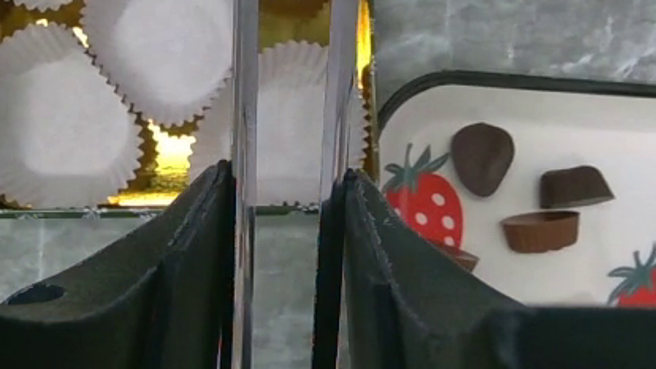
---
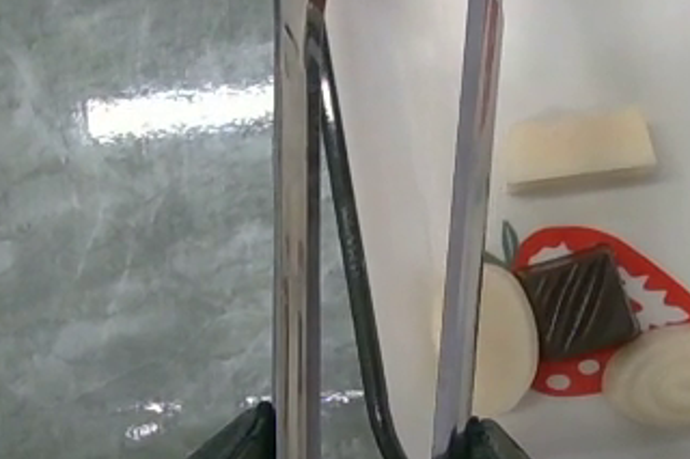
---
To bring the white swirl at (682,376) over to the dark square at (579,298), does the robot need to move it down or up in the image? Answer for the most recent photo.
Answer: up
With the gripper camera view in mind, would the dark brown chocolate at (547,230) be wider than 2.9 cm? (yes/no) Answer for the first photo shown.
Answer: no
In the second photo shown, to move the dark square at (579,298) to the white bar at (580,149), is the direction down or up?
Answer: up
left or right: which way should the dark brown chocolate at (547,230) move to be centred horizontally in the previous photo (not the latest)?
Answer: left
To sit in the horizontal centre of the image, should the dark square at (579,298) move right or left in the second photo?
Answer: left
